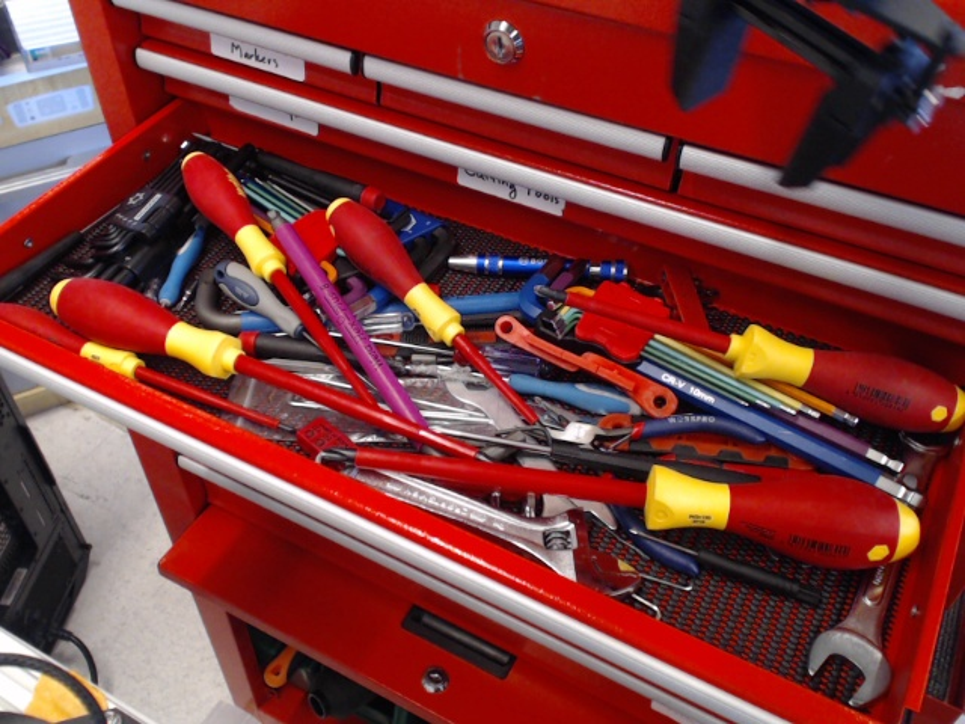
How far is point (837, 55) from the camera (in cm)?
28.2
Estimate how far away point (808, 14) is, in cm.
29.3
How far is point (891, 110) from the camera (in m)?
0.28
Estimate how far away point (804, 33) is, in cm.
28.8
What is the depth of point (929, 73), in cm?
26.5
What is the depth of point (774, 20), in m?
0.29
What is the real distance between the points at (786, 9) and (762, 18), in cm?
0.8
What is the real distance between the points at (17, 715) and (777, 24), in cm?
31.0
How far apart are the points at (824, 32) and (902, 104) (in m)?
0.04
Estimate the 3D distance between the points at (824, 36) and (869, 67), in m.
0.02
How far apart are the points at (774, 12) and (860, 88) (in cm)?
4.2
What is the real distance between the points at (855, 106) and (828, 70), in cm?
2.0
